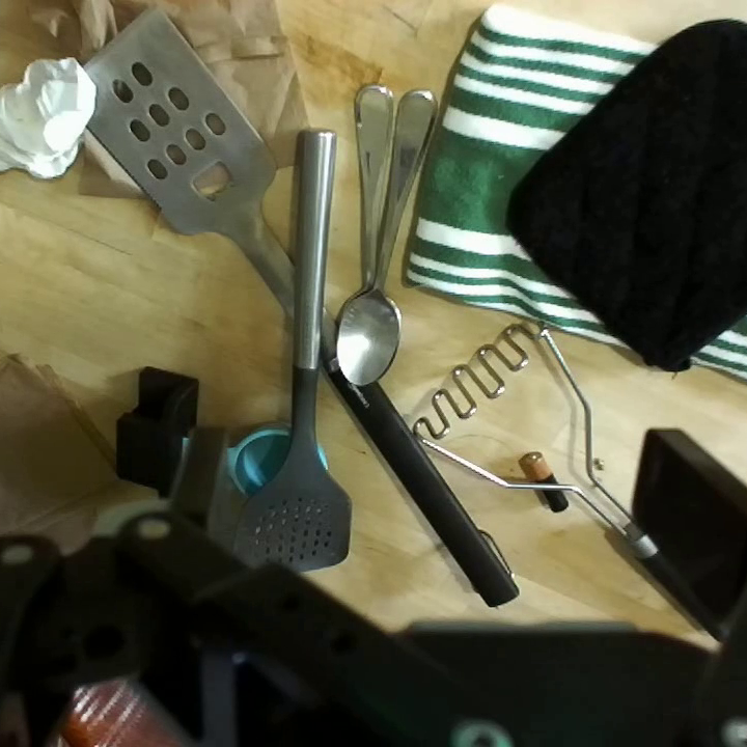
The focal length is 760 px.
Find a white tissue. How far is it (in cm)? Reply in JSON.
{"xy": [38, 110], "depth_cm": 46.6}
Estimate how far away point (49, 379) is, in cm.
60.6
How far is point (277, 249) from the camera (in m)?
0.521
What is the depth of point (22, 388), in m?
0.613
